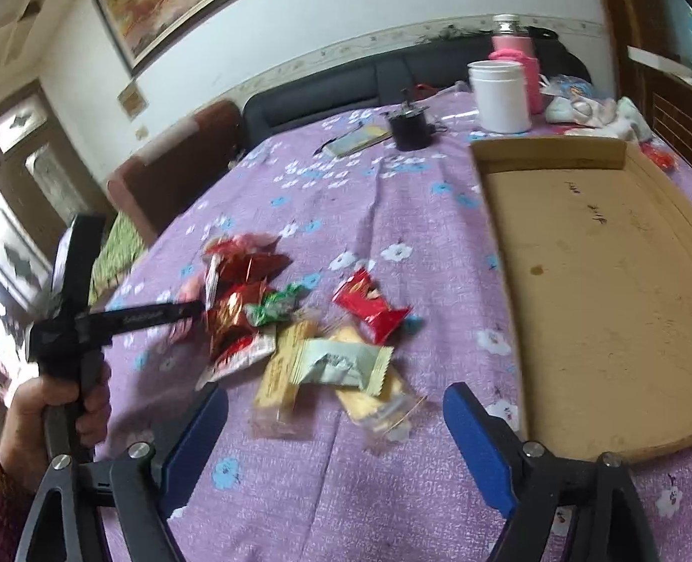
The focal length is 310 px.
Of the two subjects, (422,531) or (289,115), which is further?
(289,115)

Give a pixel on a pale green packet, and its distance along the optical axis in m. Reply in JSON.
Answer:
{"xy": [338, 364], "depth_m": 0.165}

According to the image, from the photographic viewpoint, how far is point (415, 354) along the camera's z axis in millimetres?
184

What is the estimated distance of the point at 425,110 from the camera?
1.254 feet

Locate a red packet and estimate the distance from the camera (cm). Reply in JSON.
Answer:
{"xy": [371, 306], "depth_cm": 20.4}

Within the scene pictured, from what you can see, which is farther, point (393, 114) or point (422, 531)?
point (393, 114)

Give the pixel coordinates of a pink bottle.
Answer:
[519, 57]

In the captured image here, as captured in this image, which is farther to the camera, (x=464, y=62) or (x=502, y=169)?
(x=464, y=62)

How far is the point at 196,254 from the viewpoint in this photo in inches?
15.56

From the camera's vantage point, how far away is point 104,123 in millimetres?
1896

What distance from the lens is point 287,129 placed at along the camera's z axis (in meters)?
1.50

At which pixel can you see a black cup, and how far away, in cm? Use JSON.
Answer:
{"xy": [407, 127], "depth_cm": 38.7}

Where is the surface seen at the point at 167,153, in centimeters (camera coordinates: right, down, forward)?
(-87.7, -65.4, 124.9)

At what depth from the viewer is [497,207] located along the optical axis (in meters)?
0.25

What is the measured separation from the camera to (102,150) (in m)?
2.14

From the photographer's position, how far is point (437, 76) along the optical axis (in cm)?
113.7

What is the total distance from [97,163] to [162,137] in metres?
2.04

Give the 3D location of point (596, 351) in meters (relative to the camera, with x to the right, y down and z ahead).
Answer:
(0.147, 0.038, 0.131)

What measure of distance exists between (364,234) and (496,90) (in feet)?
0.98

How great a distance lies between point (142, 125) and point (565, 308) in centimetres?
285.9

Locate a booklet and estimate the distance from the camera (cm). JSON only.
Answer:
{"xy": [358, 138], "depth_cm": 49.7}

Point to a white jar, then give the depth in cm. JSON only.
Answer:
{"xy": [499, 96], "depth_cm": 33.4}

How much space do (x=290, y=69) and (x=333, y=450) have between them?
1.92 metres
